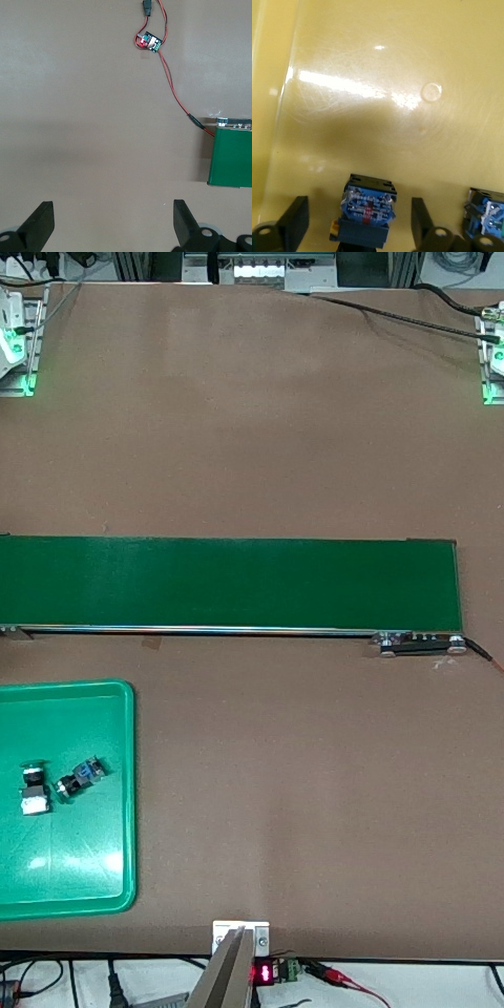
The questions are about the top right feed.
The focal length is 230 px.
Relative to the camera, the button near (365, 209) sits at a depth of 15.4 centimetres.
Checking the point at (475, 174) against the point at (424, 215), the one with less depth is the point at (424, 215).
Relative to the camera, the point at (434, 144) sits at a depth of 17.9 centimetres.
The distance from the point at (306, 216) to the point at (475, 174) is 13.0 centimetres.
